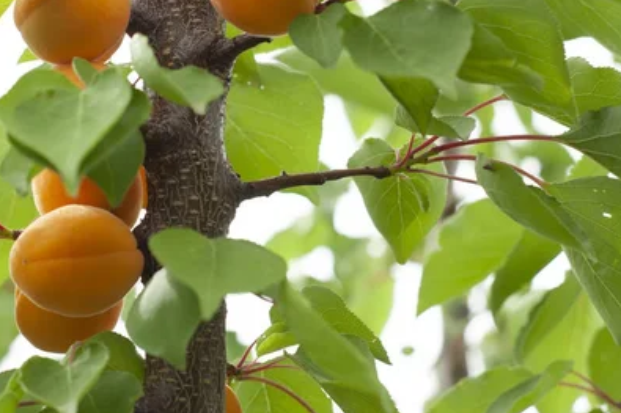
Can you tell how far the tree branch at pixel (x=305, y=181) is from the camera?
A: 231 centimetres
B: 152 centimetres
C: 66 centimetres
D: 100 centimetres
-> C: 66 centimetres
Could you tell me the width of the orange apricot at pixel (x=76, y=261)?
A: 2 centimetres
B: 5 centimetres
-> B: 5 centimetres
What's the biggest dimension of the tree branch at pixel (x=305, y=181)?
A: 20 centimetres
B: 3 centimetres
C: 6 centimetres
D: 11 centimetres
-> C: 6 centimetres
